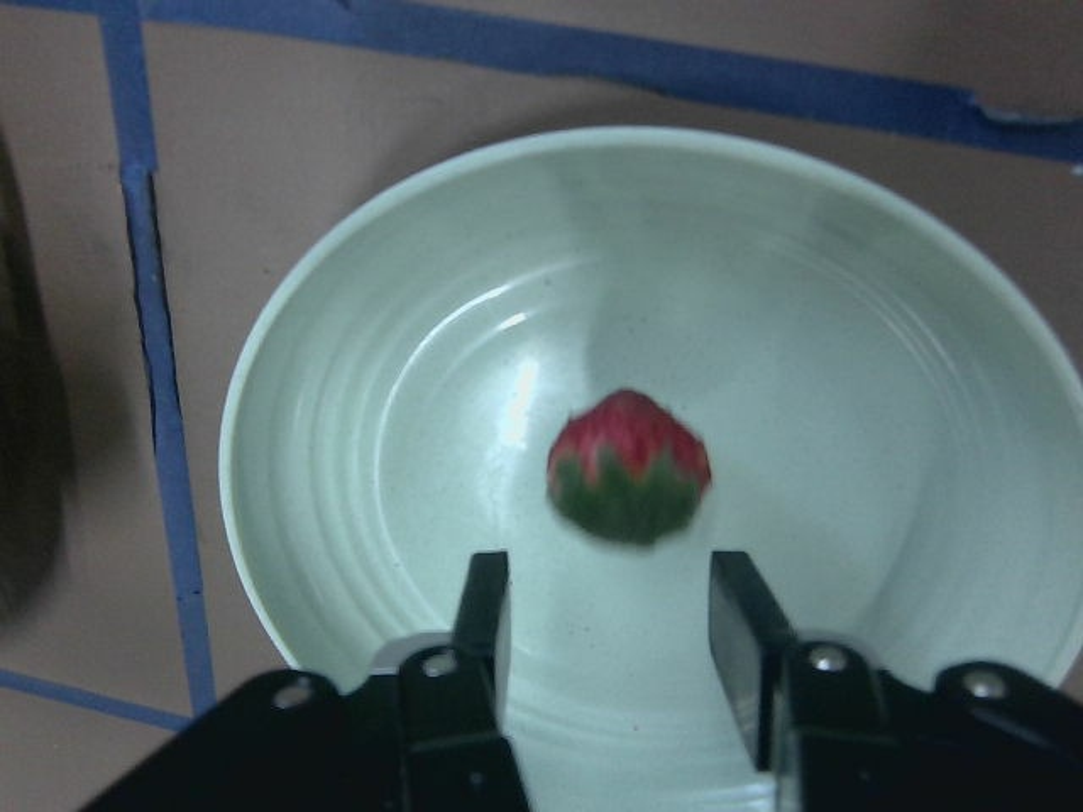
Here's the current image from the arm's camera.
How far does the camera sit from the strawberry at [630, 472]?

It's 17.1 centimeters away.

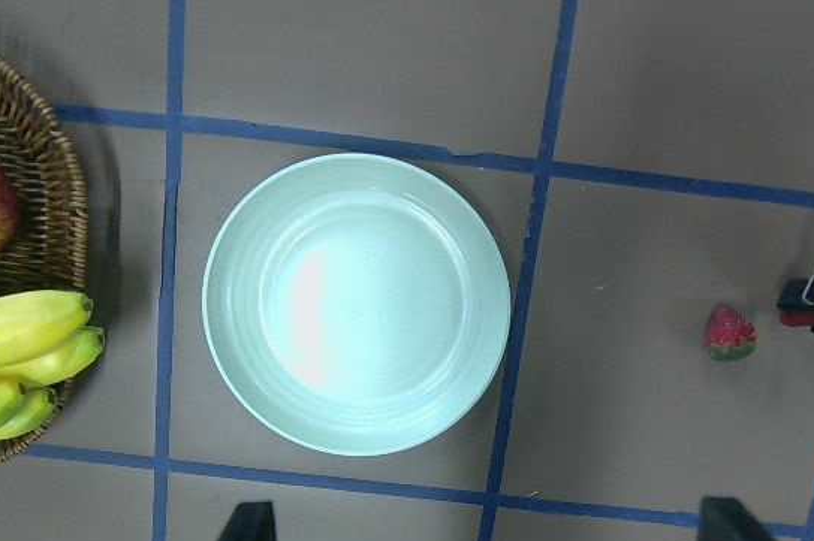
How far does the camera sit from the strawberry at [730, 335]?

It's 45.3 centimeters away.

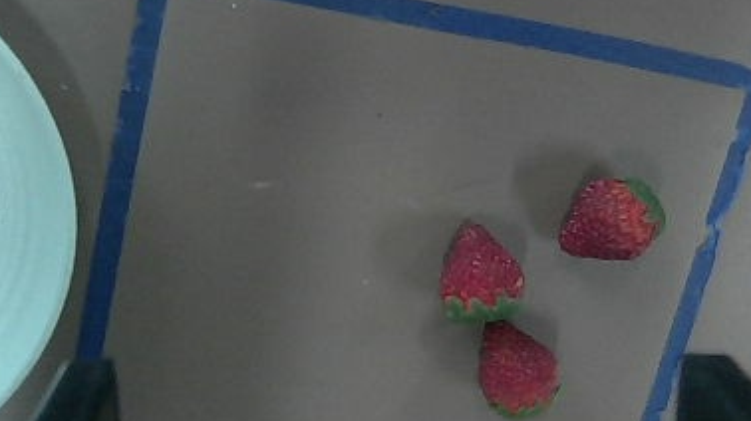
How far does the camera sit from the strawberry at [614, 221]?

It's 34.2 centimeters away.

